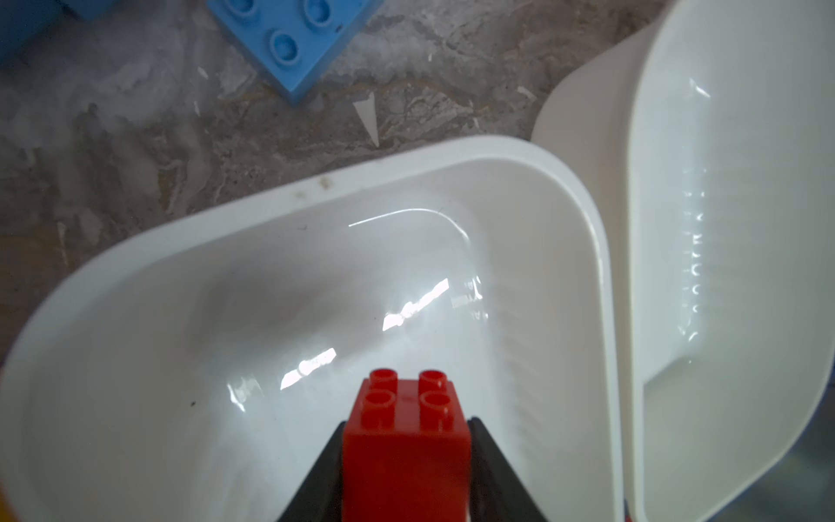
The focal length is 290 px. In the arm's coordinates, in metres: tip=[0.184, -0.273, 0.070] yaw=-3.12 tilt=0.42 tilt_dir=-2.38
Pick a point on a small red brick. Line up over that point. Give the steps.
Small red brick: pixel (405, 456)
Where the gripper would land: (405, 438)
Gap right in the image ≈ -0.007 m
Gap up in the image ≈ 0.012 m, after correcting for the viewing angle (in raw pixels, the point is below the landing spot)
Image right, in the arm's axes = (cos(yaw), sin(yaw)) = (cos(-3.12), sin(-3.12)) = (-1.000, -0.022)
Image up, in the arm's axes = (-sin(yaw), cos(yaw)) = (0.022, -1.000)
Move = gap right × image right + gap up × image up = -0.007 × (-1.000, -0.022) + 0.012 × (0.022, -1.000) = (0.007, -0.012) m
Target = tip + move = (0.184, -0.273) + (0.007, -0.012) = (0.191, -0.285) m
Length of the move = √(0.007² + (-0.012)²) = 0.014 m
Lined up before moving (within 0.02 m)? 0.014 < 0.02, so yes
